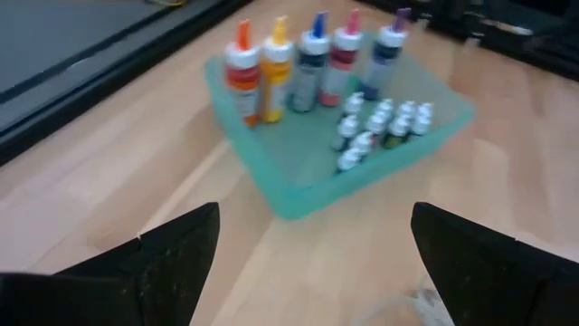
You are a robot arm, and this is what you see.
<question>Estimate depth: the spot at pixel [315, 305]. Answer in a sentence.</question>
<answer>As far as I can tell, the spot at pixel [315, 305] is 23.3 centimeters from the camera.</answer>
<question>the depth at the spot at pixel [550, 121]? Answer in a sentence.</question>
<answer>The photo places the spot at pixel [550, 121] at a depth of 46.5 centimeters.</answer>
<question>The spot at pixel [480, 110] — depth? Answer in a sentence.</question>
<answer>Seen from the camera, the spot at pixel [480, 110] lies at a depth of 44.9 centimeters.</answer>
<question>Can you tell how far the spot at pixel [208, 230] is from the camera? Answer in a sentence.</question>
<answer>In camera coordinates, the spot at pixel [208, 230] has a depth of 9.5 centimeters.</answer>
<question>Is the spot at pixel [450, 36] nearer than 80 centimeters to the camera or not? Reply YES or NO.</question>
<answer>YES.</answer>
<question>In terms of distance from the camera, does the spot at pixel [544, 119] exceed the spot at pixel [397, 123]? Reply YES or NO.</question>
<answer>YES.</answer>
